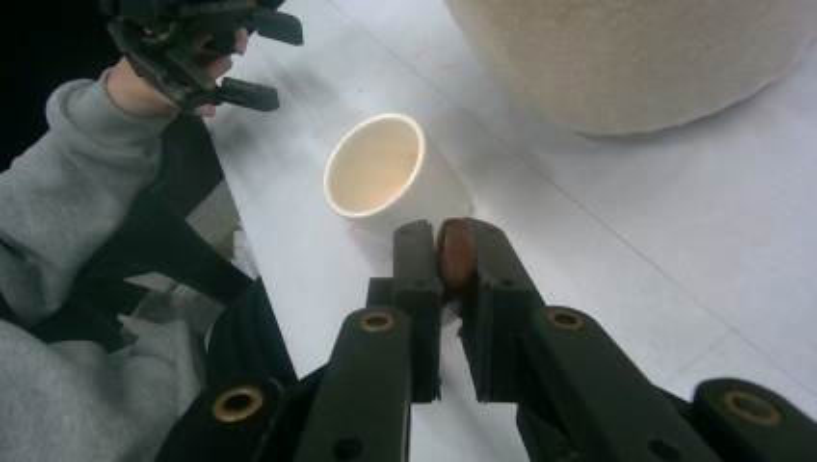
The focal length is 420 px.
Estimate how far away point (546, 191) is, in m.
0.24
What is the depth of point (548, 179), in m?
0.24
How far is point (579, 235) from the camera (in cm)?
21.9
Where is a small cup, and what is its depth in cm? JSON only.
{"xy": [392, 154], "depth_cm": 25.1}
